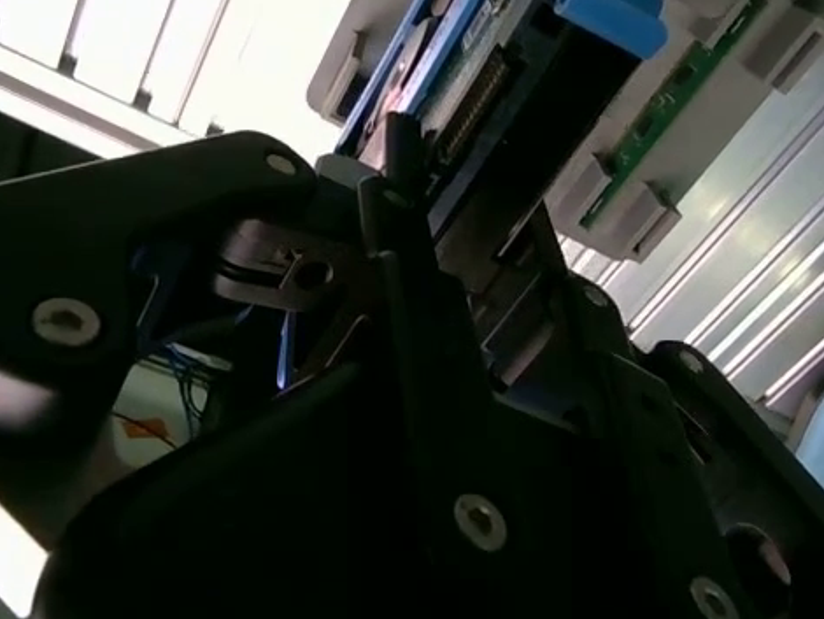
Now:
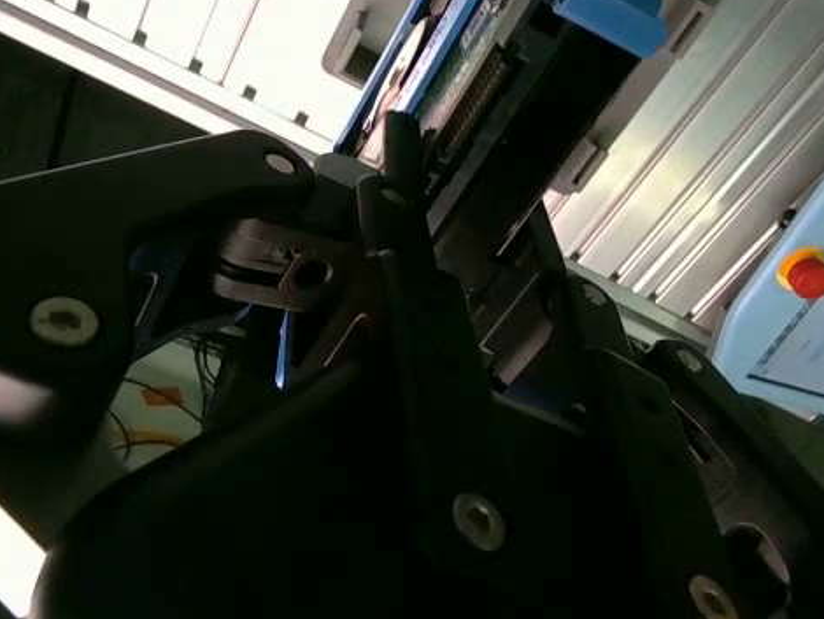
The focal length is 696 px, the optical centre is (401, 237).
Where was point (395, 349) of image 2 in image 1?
on the gripper
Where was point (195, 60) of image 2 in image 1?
[141, 93]
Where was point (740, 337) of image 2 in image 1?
out of view
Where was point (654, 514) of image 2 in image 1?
on the gripper
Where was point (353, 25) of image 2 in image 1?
[348, 48]
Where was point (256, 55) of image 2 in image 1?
[221, 87]
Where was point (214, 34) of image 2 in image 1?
[164, 60]
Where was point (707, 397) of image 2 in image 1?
on the gripper
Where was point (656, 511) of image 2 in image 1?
on the gripper
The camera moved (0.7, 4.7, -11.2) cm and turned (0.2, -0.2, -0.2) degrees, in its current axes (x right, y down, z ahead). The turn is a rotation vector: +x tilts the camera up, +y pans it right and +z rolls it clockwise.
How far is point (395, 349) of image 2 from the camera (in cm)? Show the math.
Match in image 1: it moves with the camera, so can't triangulate
Depth by eye ≈ 8.5 cm
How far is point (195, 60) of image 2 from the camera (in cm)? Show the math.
Match in image 1: (141, 93)
Lens distortion: small
Without the rotation = (141, 93) rotated by (-0.2, 0.2, 0.2) degrees = (144, 95)
Shift in x = 144 - 195 = -51 px
Pixels from centre = 144 - 401 = -257 px
Depth = (focal length × move right - pixels from centre × move ahead) / shift = (696 × 0.7 - (-257) × (-11.2)) / (-51) = (487.2 - 2878.4) / (-51) = -2391.2 / (-51) = 46.9 cm
